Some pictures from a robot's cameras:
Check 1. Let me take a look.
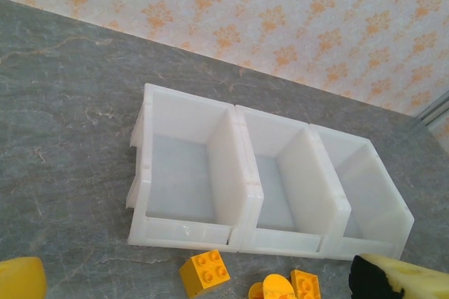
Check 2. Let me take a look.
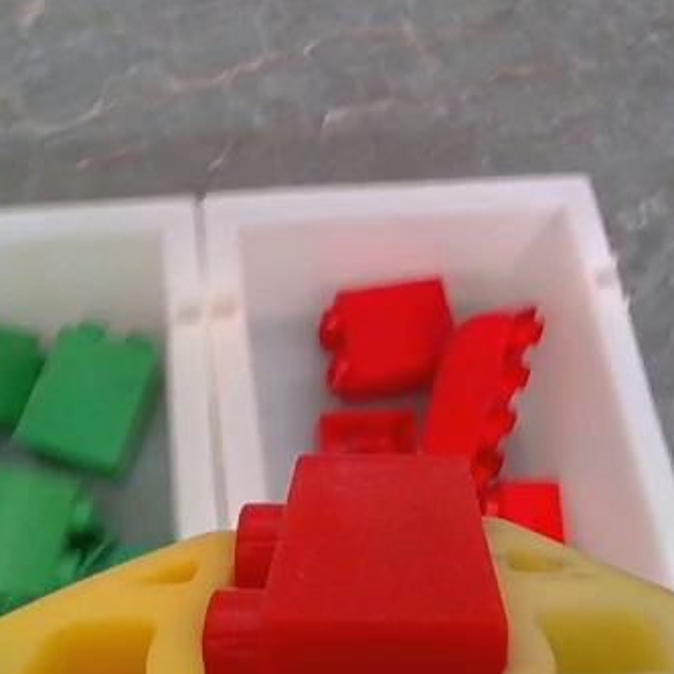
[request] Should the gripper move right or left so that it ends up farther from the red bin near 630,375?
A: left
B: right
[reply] A
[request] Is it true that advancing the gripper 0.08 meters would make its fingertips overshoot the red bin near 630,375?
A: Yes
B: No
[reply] B
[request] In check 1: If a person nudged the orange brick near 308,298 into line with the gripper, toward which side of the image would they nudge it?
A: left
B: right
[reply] A
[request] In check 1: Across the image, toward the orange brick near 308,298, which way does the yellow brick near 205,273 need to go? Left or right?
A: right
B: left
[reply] A
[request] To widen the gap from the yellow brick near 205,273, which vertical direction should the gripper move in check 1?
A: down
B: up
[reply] B
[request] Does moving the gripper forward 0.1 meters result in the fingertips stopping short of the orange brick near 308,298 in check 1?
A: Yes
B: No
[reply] A
